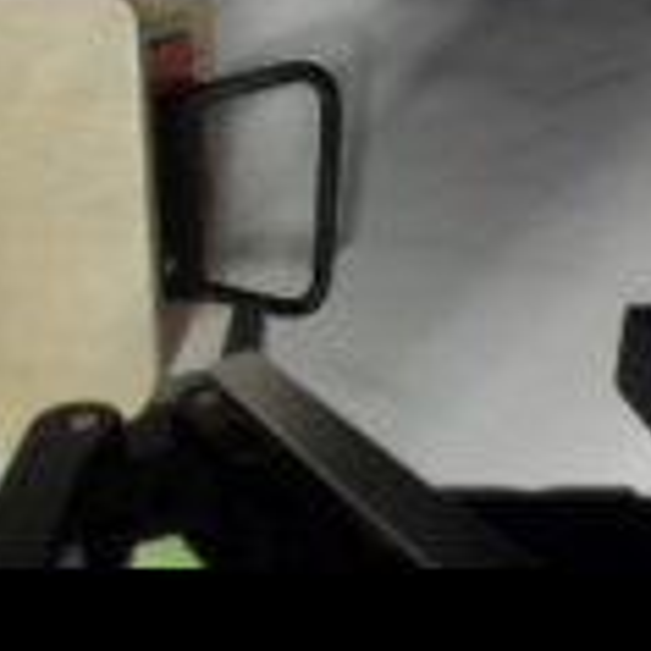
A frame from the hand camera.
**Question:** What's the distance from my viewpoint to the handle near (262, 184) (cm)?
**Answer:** 30.0 cm.

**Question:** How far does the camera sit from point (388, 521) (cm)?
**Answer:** 7.7 cm.

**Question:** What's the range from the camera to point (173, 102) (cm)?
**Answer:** 22.5 cm.

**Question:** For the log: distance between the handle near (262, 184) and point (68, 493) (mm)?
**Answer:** 228 mm.

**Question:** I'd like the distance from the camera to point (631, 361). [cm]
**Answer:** 14.6 cm.

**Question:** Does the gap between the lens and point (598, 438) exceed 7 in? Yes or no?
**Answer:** Yes.

